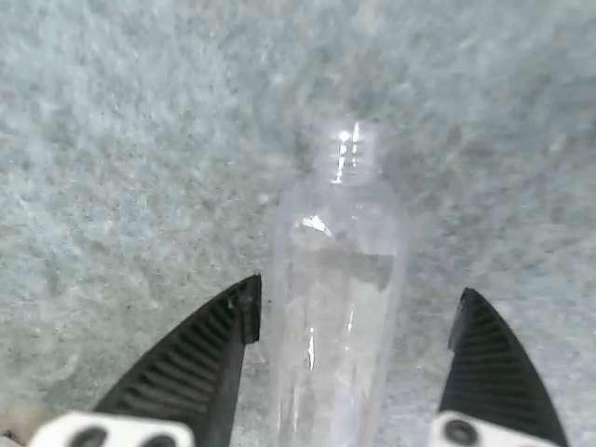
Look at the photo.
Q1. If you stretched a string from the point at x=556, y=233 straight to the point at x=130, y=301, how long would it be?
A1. My estimate is 16.1 cm.

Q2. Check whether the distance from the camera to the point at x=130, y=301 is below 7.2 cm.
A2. no

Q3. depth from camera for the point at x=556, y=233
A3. Estimated at 15.2 cm.

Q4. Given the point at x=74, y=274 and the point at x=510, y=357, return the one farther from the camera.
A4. That would be the point at x=74, y=274.

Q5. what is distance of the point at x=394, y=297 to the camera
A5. The camera is 16.3 cm from the point at x=394, y=297.

